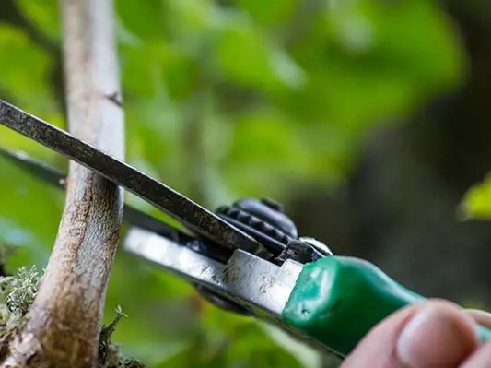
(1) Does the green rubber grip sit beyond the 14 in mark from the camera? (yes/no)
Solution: no
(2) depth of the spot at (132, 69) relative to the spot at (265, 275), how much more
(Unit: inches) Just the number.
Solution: 7.7
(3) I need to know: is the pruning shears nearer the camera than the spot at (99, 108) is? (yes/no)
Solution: yes
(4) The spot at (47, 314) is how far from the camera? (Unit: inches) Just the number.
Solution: 10.4
